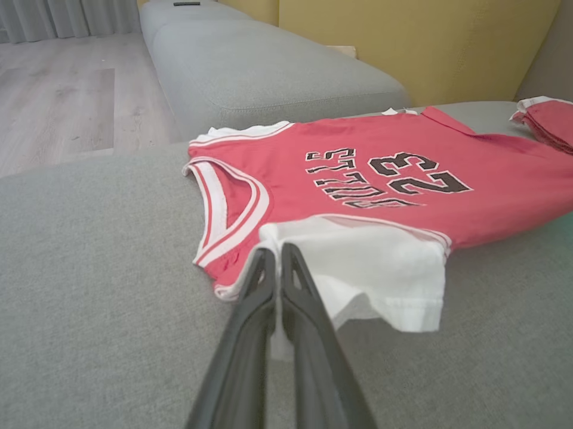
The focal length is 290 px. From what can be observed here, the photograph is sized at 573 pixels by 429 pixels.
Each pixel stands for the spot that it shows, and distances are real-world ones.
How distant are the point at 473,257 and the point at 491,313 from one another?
0.052 m

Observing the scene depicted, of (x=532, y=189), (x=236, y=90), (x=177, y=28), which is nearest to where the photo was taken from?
(x=532, y=189)

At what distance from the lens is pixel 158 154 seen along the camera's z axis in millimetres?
387

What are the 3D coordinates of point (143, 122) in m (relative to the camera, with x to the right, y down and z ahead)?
(-0.653, -0.422, 1.320)

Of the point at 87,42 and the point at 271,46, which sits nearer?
the point at 271,46

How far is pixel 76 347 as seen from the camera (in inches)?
6.99

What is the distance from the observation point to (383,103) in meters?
0.751

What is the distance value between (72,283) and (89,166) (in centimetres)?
20.1

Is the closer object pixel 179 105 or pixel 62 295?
pixel 62 295

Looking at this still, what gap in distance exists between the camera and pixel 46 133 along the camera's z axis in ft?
3.949

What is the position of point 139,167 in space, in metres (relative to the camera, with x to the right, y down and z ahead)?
(-0.179, -0.057, 0.351)

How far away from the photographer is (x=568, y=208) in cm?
24.8

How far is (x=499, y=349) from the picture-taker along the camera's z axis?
201mm

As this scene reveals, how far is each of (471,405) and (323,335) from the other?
0.579 ft

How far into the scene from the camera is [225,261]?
224mm

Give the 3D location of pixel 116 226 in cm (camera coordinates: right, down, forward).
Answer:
(-15.7, 1.1, 26.2)

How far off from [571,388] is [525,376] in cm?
3.5

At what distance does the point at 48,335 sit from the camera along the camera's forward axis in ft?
0.600

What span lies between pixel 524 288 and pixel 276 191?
0.757ft

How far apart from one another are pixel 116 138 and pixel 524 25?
1.373 metres

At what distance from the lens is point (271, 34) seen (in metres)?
1.075

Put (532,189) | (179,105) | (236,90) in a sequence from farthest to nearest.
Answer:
1. (179,105)
2. (236,90)
3. (532,189)
